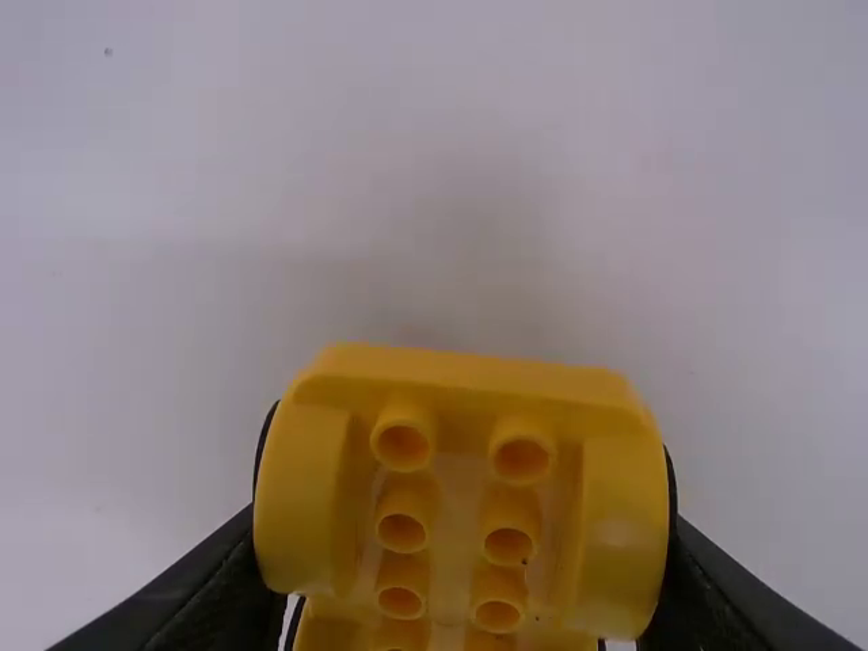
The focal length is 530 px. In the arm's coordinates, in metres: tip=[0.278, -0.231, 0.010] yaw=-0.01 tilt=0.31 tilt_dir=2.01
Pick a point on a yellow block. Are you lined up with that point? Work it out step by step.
Yellow block: at (460, 476)
Going straight down, the gripper lands at: (448, 522)
Offset right in the picture ~ 0.004 m
Offset up in the picture ~ 0.018 m
Picture right, in the arm's axes = (cos(yaw), sin(yaw)) = (cos(-0.01), sin(-0.01)) = (1.000, -0.010)
Picture up, in the arm's axes = (-sin(yaw), cos(yaw)) = (0.010, 1.000)
Move = offset right * picture right + offset up * picture up = 0.004 * (1.000, -0.010) + 0.018 * (0.010, 1.000) = (0.004, 0.018) m
New position = tip + move = (0.278, -0.231) + (0.004, 0.018) = (0.282, -0.213) m
Distance to move = sqrt(0.004**2 + 0.018**2) = 0.018 m
Lined up (within 0.02 m)? 0.018 < 0.02, so yes
